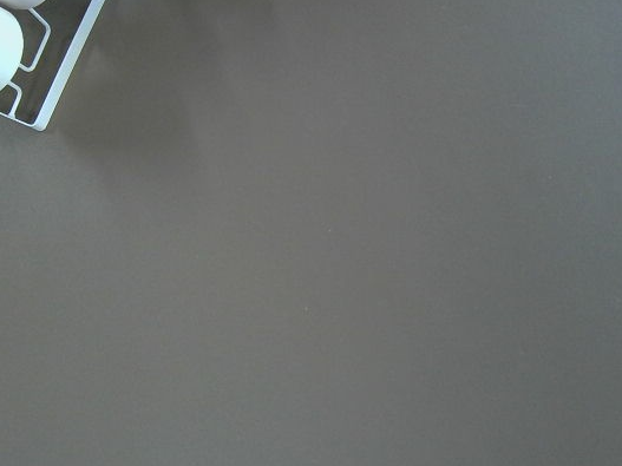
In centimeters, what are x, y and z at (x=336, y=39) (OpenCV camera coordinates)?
(2.1, -15.4, 44.1)

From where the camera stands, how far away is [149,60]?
0.460 meters

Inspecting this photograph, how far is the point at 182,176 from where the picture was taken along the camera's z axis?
44.5cm

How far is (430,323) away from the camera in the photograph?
0.409 meters

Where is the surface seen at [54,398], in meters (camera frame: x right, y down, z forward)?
(-0.206, 0.133, 0.440)

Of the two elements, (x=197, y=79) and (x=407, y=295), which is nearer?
(x=407, y=295)

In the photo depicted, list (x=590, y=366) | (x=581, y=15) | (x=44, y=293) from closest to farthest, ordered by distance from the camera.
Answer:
(x=590, y=366)
(x=581, y=15)
(x=44, y=293)

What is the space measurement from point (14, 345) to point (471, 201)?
1.259 ft

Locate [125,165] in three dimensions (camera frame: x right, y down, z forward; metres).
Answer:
(-0.152, -0.055, 0.453)

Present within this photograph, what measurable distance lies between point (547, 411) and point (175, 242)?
30.8 cm

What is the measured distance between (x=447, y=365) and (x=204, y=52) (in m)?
0.314

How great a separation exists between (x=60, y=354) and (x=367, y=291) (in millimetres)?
253

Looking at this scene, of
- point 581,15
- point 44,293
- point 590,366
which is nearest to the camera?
point 590,366

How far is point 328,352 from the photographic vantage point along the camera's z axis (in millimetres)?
416

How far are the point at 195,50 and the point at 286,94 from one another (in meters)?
0.087

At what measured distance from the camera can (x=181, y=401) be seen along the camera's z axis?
1.400 ft

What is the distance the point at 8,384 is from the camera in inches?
17.56

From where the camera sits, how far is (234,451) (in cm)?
41.7

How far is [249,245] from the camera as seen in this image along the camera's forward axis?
0.432 meters

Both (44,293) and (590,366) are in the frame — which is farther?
(44,293)

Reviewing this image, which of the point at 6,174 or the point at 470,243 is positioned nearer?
the point at 470,243

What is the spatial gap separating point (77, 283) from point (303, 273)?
0.187 m

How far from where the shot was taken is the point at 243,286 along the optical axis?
0.430 metres
